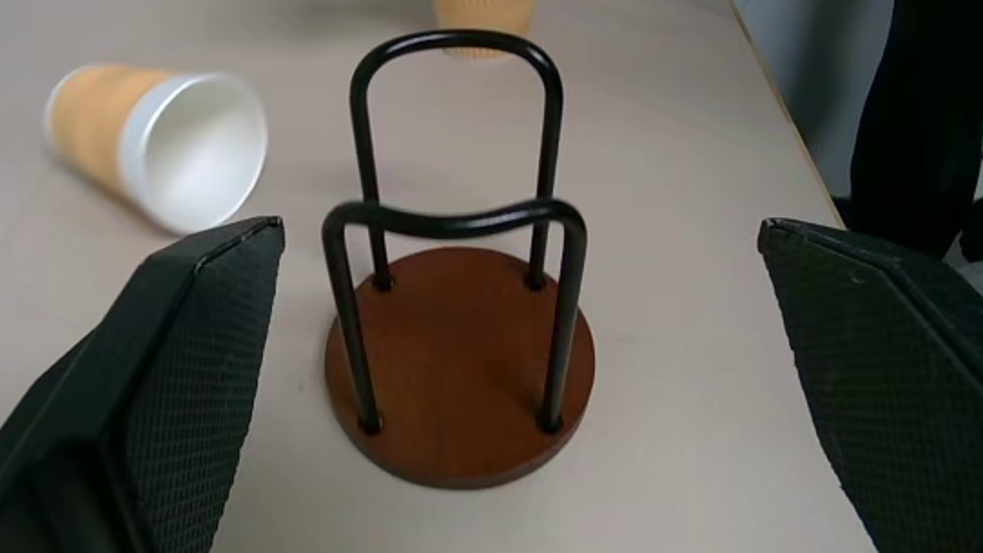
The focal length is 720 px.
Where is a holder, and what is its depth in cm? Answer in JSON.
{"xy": [461, 354], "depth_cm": 26.3}
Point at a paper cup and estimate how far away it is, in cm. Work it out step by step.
Pixel: (194, 151)
Edge pixels: (73, 71), (253, 187)
Span in pixels = sqrt((253 - 73)**2 + (187 - 71)**2) = 214 px
Physical span ~ 10.5 cm
Depth = focal length * physical span / span in pixels = 720 * 10.5 / 214 = 35.3 cm
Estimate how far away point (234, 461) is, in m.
0.08
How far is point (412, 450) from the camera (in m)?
0.24
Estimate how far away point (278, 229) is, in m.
0.10
